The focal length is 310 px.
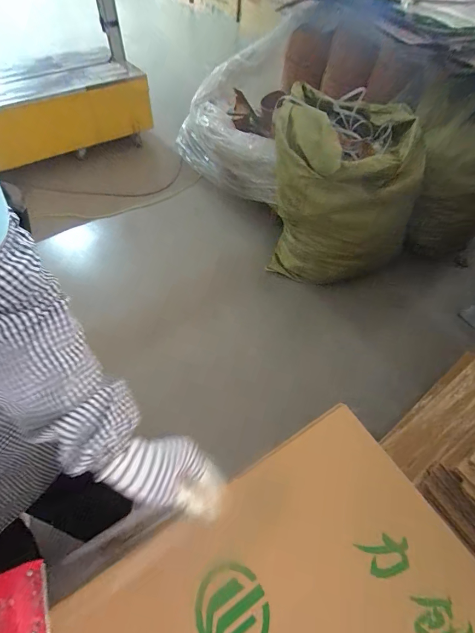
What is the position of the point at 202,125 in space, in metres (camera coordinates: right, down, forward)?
(-0.223, -1.210, 1.985)

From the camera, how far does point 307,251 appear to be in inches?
58.84

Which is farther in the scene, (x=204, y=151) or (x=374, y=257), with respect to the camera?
(x=204, y=151)

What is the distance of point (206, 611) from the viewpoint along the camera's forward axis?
1.246 feet

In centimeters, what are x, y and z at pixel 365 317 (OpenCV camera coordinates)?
(70.2, 0.8, 172.5)

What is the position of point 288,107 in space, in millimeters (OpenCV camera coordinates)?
(243, -1001, 1505)

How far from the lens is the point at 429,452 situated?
82.9 centimetres

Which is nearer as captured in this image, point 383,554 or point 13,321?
point 13,321

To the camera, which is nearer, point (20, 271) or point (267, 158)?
point (20, 271)

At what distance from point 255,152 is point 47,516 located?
1.806 meters

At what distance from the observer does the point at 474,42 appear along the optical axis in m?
1.243

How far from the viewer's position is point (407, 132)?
46.47 inches

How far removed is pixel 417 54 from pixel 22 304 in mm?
1859

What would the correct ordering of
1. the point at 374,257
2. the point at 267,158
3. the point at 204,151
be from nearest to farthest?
the point at 374,257, the point at 267,158, the point at 204,151

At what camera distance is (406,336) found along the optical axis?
5.783ft

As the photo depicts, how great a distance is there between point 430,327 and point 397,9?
1.530m

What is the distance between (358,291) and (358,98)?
0.852 meters

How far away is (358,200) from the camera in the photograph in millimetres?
1235

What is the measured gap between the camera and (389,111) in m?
1.275

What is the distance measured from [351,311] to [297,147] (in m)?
0.850

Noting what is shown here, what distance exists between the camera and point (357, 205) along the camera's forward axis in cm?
124.6

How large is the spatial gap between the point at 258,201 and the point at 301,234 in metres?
0.556

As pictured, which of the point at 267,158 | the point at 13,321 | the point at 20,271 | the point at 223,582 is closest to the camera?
the point at 20,271
